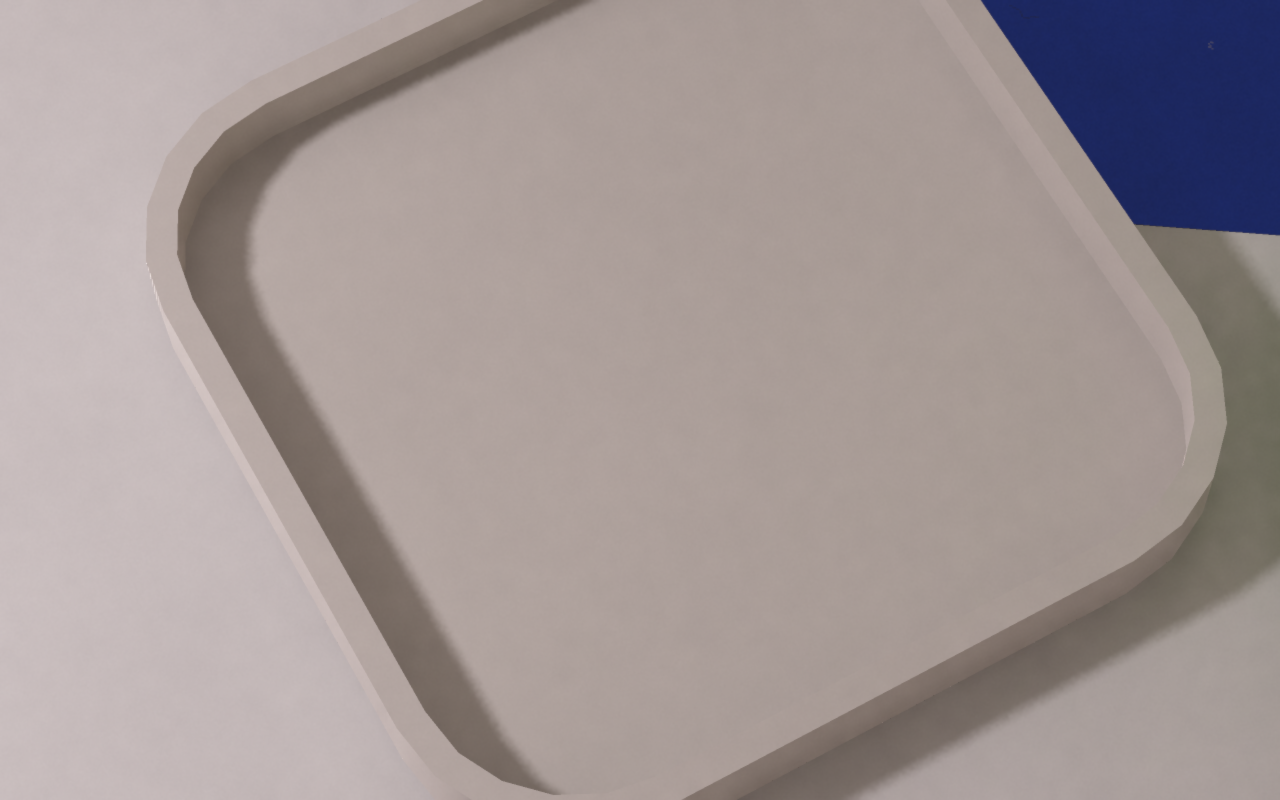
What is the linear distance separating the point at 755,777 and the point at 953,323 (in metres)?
0.102

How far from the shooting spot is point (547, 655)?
2.399ft

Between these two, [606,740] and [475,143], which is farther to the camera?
[475,143]

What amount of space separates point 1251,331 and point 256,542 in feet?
0.644

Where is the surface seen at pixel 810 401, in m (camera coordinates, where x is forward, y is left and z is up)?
(0.753, -0.033, 0.000)

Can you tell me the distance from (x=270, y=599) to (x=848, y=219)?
13.6 cm

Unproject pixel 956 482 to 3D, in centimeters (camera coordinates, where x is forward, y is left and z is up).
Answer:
(74.5, -6.0, -1.6)

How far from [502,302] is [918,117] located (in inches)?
3.60

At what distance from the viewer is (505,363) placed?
2.482 ft

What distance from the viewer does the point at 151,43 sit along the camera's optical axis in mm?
791

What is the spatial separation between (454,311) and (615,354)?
3.3cm

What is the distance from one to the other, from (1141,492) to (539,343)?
0.390 ft

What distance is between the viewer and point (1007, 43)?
2.528ft

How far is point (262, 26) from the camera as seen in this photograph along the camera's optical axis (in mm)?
793

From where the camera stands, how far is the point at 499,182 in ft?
2.537

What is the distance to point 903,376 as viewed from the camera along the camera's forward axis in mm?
755

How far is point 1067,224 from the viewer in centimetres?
76.9

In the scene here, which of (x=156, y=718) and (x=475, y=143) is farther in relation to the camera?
(x=475, y=143)

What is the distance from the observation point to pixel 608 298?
76.2cm

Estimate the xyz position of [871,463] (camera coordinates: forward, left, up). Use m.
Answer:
(0.747, -0.044, -0.012)
